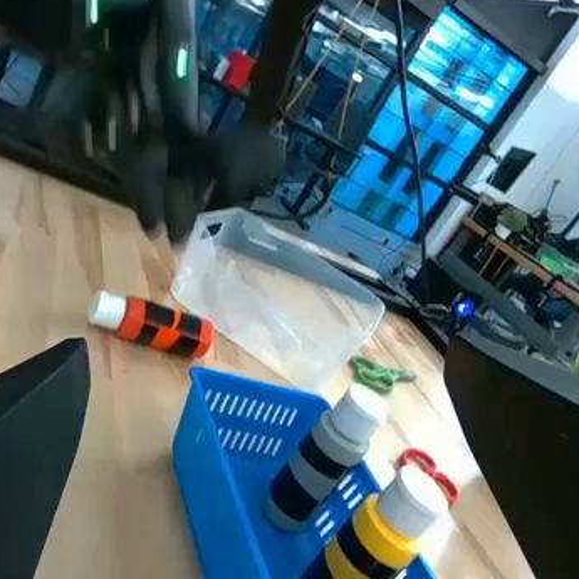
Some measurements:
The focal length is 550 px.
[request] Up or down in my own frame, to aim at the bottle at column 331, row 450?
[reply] down
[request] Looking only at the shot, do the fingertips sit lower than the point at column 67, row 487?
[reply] no
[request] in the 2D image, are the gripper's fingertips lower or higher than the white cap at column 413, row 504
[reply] higher
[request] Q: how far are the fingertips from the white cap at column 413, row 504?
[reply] approximately 190 millimetres
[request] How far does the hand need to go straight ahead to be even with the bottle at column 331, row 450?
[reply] approximately 161 millimetres
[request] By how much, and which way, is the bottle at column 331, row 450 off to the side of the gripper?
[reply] right 47 millimetres
